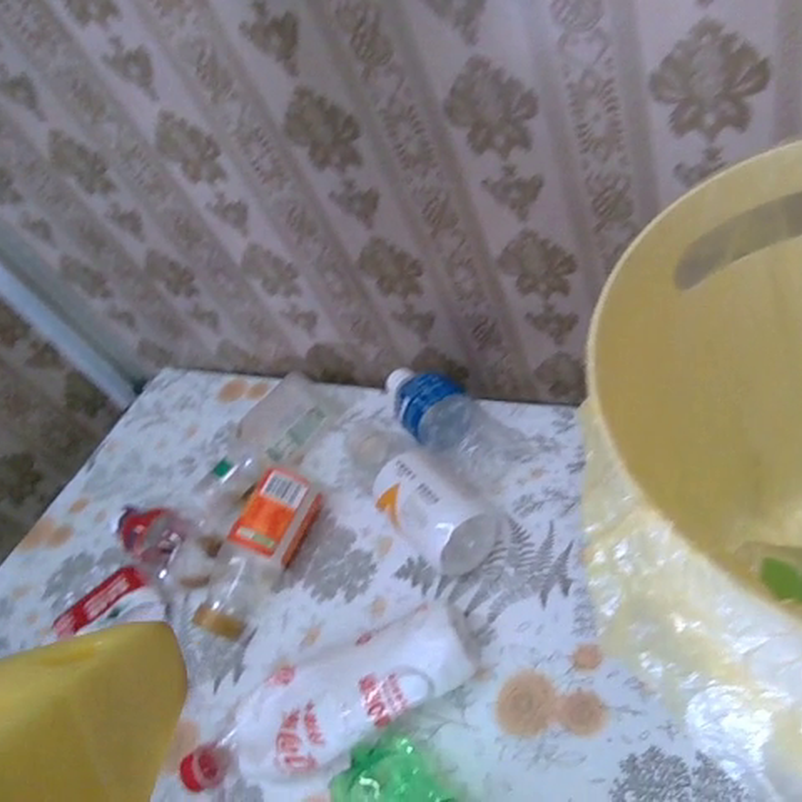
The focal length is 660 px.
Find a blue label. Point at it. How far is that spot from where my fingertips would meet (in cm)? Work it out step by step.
Where the fingertips would meet: at (507, 649), depth ≈ 9.3 cm
Blue label: at (425, 388), depth ≈ 62.1 cm
Ahead = object depth - fingertip depth = 62.1 - 9.3 = 52.8 cm
Right of the fingertips ≈ -7.2 cm
Down from the fingertips ≈ -4.7 cm
Distance = √(ahead² + right² + down²) = √(52.8² + (-7.2)² + (-4.7)²) = 53.5 cm
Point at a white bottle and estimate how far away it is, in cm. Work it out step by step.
Position in the image: (425, 502)
Opposite edges: (392, 524), (443, 466)
Size in the image = √((443 - 392)² + (524 - 466)²) = 77 px
Real size ≈ 6.3 cm
Distance = focal length × real size / size in the image = 660 × 6.3 / 77 = 54.0 cm
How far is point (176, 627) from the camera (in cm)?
59.8
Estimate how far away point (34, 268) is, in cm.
75.9
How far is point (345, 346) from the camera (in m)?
0.710
